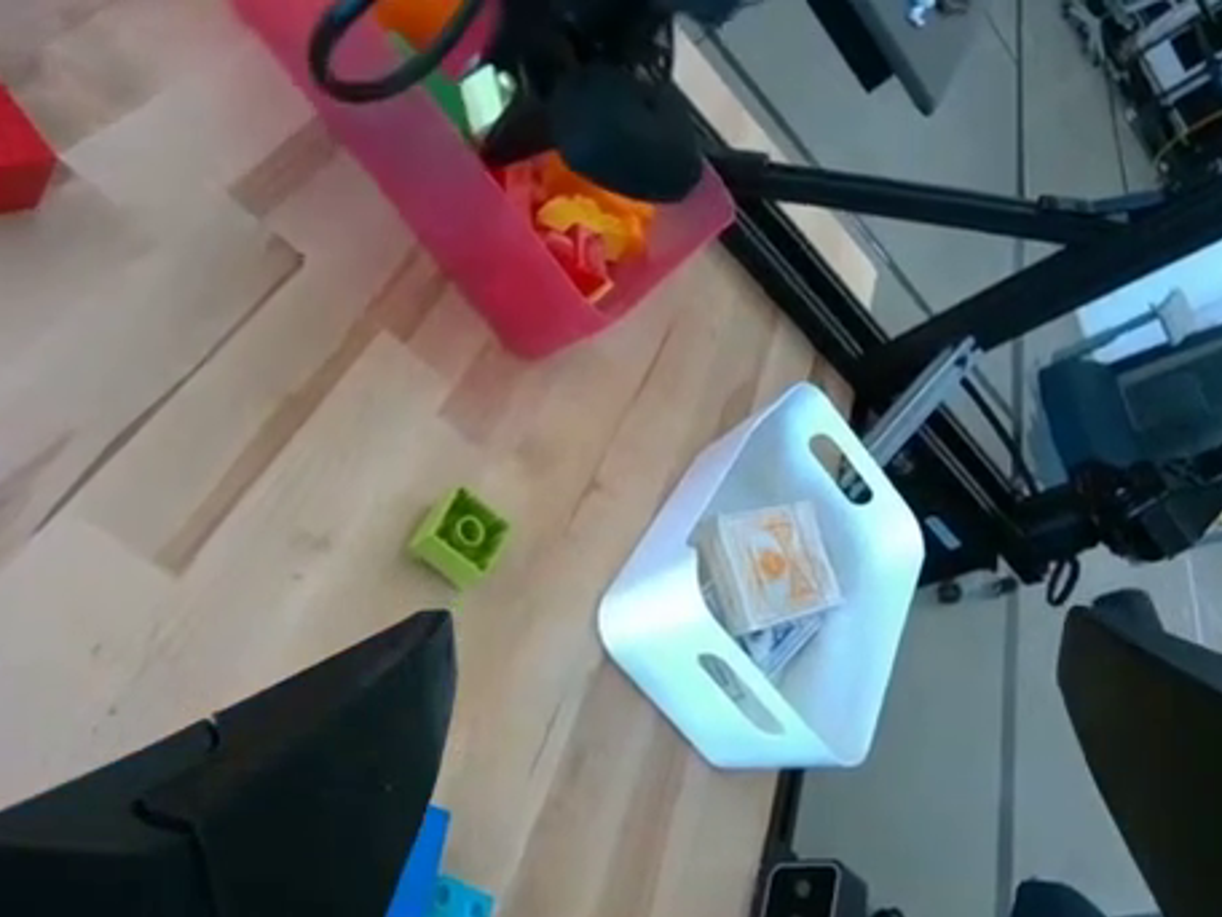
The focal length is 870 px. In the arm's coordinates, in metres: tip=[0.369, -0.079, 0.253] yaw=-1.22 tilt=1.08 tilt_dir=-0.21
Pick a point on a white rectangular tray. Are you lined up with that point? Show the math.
White rectangular tray: at (757, 604)
Spot straight below the gripper: (138, 835)
Error right in the image ~ 0.257 m
Error up in the image ~ 0.136 m
Image right, in the arm's axes = (cos(yaw), sin(yaw)) = (cos(-1.22), sin(-1.22)) = (0.344, -0.939)
Image up, in the arm's axes = (-sin(yaw), cos(yaw)) = (0.939, 0.344)
Move = error right * image right + error up * image up = 0.257 * (0.344, -0.939) + 0.136 * (0.939, 0.344) = (0.216, -0.195) m
Goal = tip + move = (0.369, -0.079) + (0.216, -0.195) = (0.585, -0.274) m
Distance to move = sqrt(0.216**2 + (-0.195)**2) = 0.291 m
Lined up (within 0.02 m)? 0.291 >= 0.02, so no
